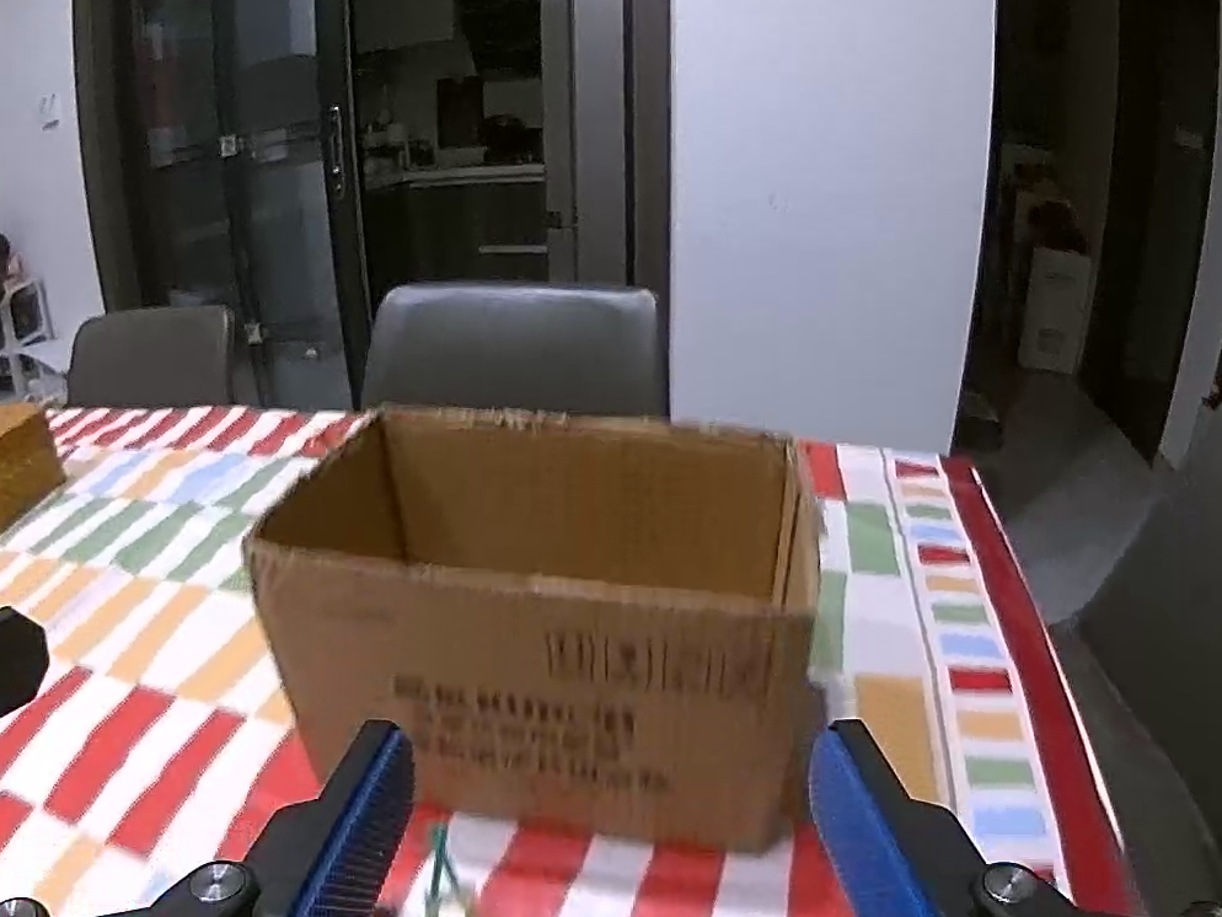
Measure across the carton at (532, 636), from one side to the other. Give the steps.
Real size ~ 20.1 cm
Edges: (515, 816), (554, 416)
Apparent size = sqrt((554 - 515)**2 + (816 - 416)**2) = 402 px
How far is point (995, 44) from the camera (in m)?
1.02
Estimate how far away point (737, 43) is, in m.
1.14
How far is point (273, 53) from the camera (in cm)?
139.4
